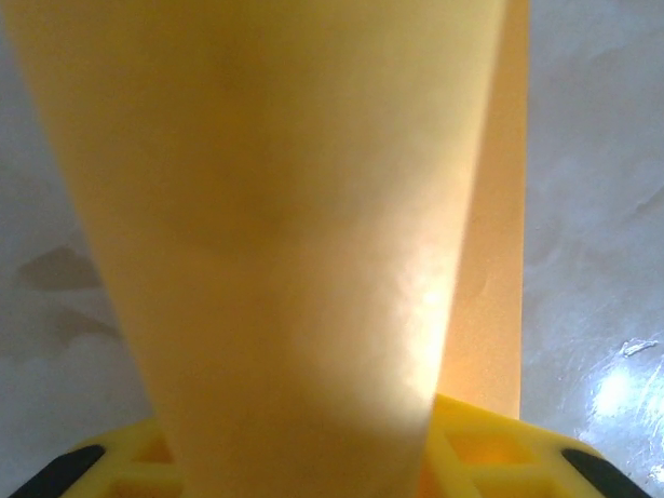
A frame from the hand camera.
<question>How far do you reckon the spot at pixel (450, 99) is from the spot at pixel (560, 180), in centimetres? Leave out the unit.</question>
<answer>3.7</answer>
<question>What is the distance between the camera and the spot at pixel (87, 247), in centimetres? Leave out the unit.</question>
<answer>6.7</answer>
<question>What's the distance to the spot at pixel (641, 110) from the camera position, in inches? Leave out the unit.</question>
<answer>3.5</answer>
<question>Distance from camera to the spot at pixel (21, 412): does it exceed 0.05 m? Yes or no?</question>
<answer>Yes.</answer>
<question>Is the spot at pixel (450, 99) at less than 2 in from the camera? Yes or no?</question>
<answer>No.</answer>
